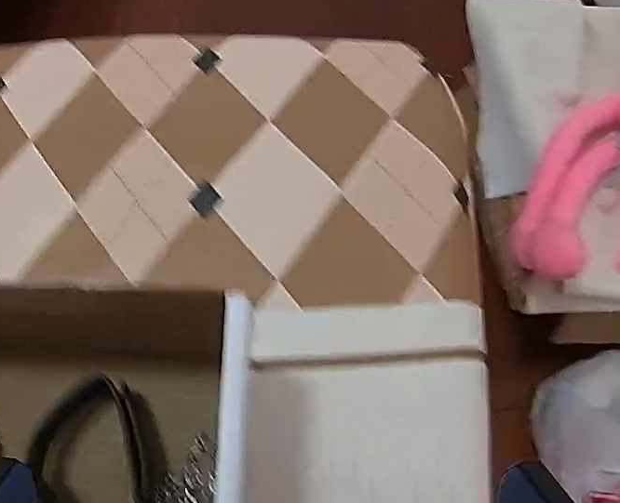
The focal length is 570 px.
camera to the spot at [158, 400] distance pls
Around 0.211m
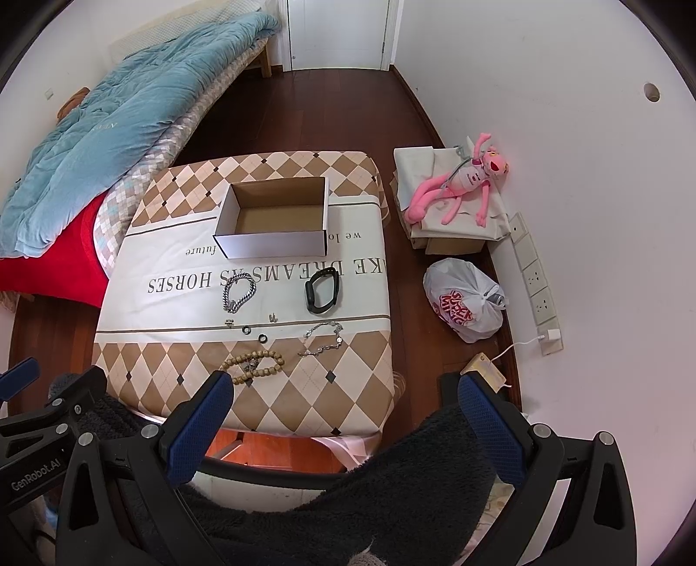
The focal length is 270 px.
camera to the spot at [492, 397] distance pls
Around 0.084m
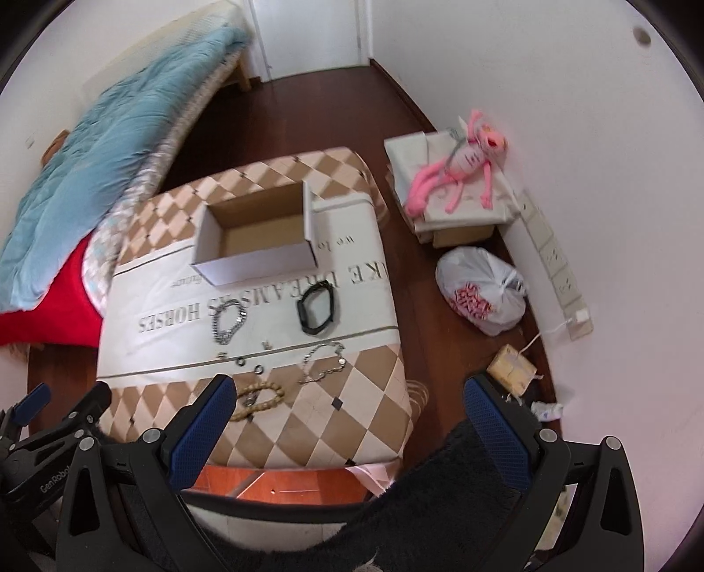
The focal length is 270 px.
camera to the spot at [204, 510] distance pls
Around 0.276m
